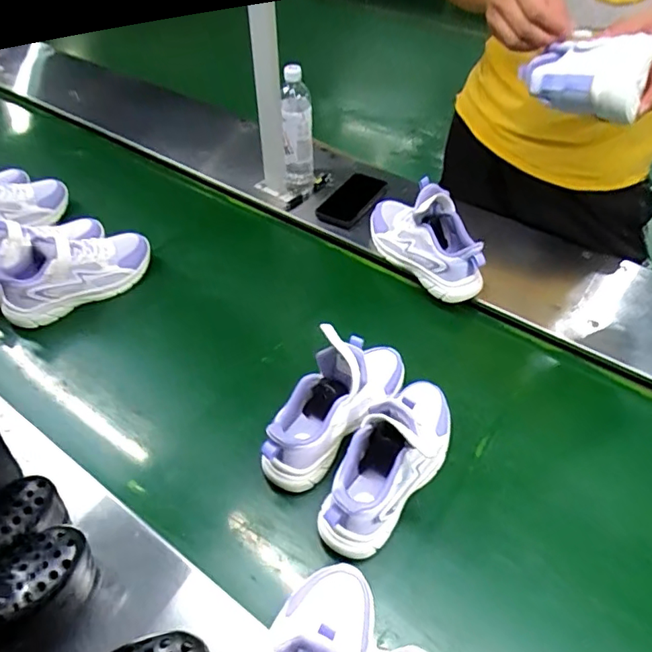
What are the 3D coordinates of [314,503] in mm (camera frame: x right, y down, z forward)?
(-15, 223, 660)

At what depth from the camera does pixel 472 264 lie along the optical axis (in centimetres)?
79.2

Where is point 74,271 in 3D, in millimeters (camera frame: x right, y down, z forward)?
(-406, -88, 847)

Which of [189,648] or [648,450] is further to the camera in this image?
[648,450]

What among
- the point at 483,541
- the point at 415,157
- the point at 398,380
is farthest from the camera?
the point at 415,157

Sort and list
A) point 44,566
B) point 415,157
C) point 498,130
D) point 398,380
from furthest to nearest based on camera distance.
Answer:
1. point 415,157
2. point 498,130
3. point 398,380
4. point 44,566

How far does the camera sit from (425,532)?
63.1 centimetres

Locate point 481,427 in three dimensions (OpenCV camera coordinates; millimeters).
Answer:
(219, 142, 740)

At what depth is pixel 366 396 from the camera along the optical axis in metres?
0.675

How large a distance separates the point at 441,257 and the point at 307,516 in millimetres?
425

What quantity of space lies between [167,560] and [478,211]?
763 millimetres

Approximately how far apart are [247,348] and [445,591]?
0.447 m

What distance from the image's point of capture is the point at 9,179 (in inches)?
41.76

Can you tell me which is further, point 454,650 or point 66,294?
point 66,294

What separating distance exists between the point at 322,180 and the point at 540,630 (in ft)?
2.684

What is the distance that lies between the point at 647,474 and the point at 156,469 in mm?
654

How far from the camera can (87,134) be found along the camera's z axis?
1303 millimetres

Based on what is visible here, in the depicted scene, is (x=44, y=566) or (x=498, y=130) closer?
(x=44, y=566)

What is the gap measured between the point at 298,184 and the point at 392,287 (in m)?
0.317

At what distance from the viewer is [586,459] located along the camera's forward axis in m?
0.682

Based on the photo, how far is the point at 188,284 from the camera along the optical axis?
97.4 centimetres

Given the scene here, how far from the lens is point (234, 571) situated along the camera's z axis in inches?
24.50

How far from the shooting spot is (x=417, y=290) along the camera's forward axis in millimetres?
886
